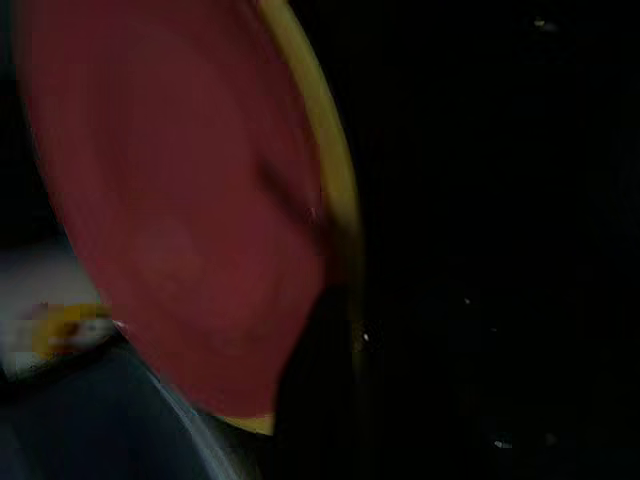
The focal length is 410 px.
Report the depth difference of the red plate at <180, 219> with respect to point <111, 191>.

-30 millimeters

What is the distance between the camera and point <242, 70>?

123 millimeters

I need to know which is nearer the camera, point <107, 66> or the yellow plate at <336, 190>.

the yellow plate at <336, 190>

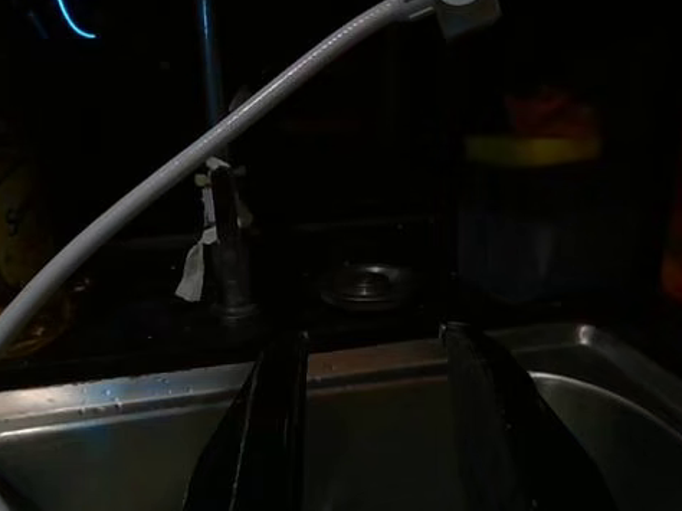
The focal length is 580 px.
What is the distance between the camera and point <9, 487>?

312 millimeters

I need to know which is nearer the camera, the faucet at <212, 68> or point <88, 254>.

point <88, 254>

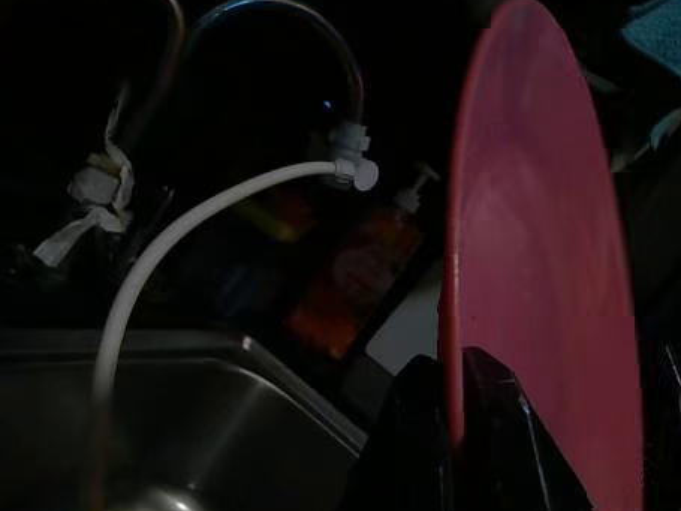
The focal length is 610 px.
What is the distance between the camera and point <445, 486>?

70 millimeters

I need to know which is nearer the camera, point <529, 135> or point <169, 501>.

point <529, 135>

